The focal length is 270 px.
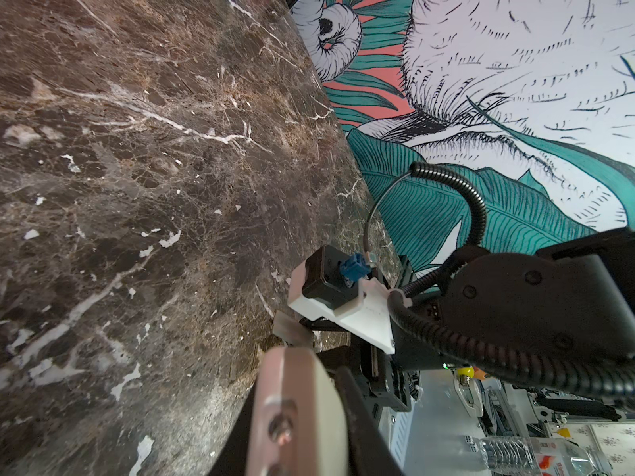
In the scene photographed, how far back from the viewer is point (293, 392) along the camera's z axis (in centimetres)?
6.2

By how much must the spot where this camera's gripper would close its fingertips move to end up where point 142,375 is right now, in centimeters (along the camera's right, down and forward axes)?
(-10.4, 3.2, 6.8)

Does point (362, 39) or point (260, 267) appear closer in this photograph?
point (260, 267)

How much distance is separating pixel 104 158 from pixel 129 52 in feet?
0.369

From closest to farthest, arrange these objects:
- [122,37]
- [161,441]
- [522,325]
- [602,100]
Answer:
1. [522,325]
2. [161,441]
3. [122,37]
4. [602,100]

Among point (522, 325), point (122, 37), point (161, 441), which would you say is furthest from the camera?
point (122, 37)

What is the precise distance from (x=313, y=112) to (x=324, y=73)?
9.59 inches

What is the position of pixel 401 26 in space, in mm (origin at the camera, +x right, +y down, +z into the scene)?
(196, -463, 623)

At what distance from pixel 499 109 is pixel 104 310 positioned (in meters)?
0.743

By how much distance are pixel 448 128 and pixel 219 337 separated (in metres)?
0.655

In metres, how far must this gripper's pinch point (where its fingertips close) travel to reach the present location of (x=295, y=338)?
0.200

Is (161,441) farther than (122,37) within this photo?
No

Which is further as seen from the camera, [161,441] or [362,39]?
[362,39]

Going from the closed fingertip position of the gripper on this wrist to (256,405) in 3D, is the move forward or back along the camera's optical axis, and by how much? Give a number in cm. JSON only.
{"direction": "back", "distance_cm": 3.3}

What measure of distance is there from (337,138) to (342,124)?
13.6cm

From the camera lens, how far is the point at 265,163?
34.7cm

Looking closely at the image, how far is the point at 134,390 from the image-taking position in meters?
0.157

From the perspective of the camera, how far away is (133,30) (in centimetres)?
23.6

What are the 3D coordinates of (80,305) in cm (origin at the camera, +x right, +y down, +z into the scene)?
(-13.8, 3.6, 14.8)

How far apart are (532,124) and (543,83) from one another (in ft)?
0.236

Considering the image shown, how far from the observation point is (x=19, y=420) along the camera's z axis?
4.64 inches

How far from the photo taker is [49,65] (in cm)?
17.0

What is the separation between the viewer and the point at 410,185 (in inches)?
27.68

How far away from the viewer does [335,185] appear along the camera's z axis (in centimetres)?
52.0

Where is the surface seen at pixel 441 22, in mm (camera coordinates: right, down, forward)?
(271, -446, 591)

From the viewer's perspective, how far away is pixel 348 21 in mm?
663

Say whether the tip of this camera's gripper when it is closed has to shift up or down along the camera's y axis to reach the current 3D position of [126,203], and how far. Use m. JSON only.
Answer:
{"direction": "up", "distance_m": 0.071}
